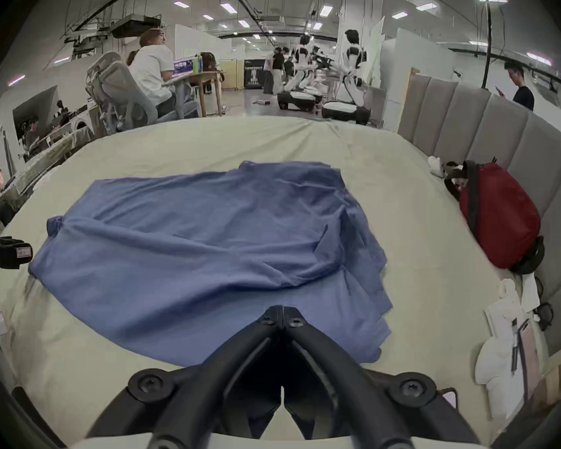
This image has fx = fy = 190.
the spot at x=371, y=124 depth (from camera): 263.4 cm
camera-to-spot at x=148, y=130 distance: 70.5 cm
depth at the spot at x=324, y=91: 303.7 cm
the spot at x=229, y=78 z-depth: 536.2 cm
